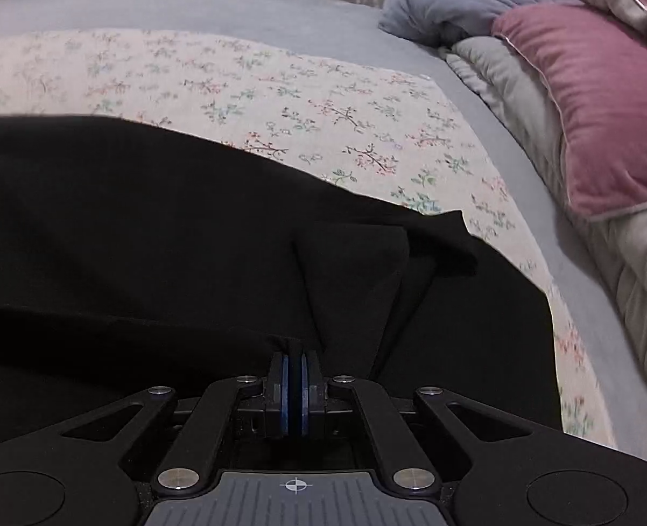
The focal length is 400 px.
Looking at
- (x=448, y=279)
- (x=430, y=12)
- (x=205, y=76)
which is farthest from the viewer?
(x=430, y=12)

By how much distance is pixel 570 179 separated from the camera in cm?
32.3

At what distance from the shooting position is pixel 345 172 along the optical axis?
1.095 ft

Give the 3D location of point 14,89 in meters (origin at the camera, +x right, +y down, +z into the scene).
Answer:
(-0.369, -0.213, 0.346)

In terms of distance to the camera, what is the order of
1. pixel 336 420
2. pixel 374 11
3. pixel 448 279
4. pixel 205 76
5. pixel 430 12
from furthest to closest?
pixel 374 11, pixel 430 12, pixel 205 76, pixel 448 279, pixel 336 420

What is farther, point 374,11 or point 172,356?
point 374,11

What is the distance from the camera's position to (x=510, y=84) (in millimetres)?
523

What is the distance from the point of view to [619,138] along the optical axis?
27.8 centimetres

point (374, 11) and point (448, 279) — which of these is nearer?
point (448, 279)

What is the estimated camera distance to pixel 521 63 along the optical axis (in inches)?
20.24

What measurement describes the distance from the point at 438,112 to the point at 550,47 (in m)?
0.19

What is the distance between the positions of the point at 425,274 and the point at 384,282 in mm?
31

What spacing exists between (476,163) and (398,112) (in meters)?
0.12

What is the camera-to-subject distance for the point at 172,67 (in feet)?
1.42

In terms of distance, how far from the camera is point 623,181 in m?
0.28

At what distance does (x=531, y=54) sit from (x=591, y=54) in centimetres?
15.1

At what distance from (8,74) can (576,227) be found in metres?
0.72

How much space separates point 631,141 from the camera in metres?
0.27

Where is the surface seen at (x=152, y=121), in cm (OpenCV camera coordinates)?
(-15.5, -13.0, 33.0)

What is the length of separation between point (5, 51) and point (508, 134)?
0.79 metres

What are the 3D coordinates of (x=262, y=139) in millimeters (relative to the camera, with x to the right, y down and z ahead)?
(-53, -108, 341)

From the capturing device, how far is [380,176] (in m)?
0.34

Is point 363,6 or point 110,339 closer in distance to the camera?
point 110,339
